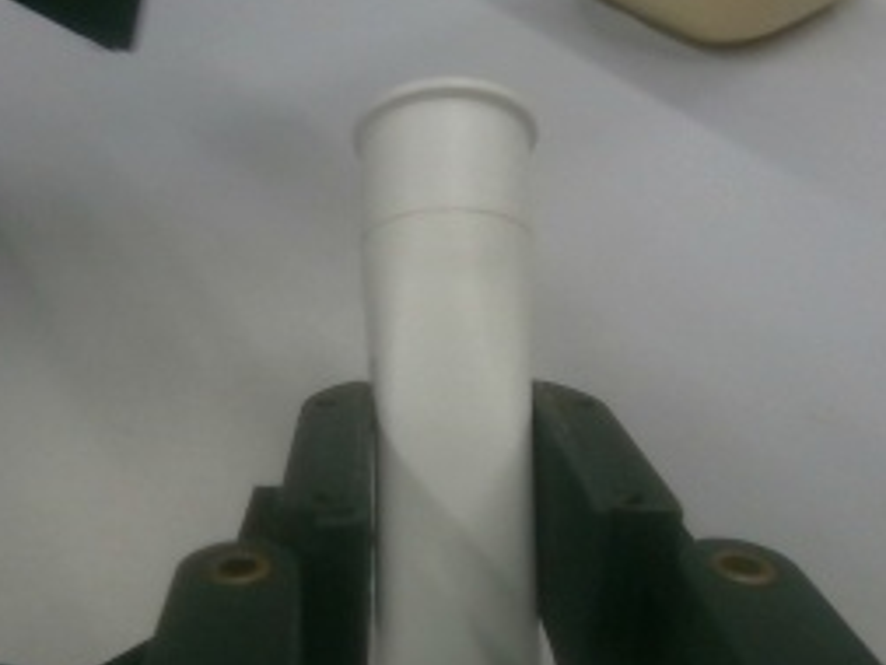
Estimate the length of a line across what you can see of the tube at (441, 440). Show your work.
Physical span ≈ 1.7 cm
Endpoints: (378, 441), (529, 440)
Apparent span = √((529 - 378)² + (441 - 440)²) = 151 px
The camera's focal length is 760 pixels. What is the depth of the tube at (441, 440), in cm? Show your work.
Distance from the camera = focal length × physical span / apparent span = 760 × 1.7 / 151 = 8.6 cm
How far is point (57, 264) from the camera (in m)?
0.21
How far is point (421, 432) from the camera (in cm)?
8.5
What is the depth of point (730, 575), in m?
0.07
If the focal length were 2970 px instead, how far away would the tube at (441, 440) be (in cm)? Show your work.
Distance from the camera = focal length × physical span / apparent span = 2970 × 1.7 / 151 = 33.4 cm
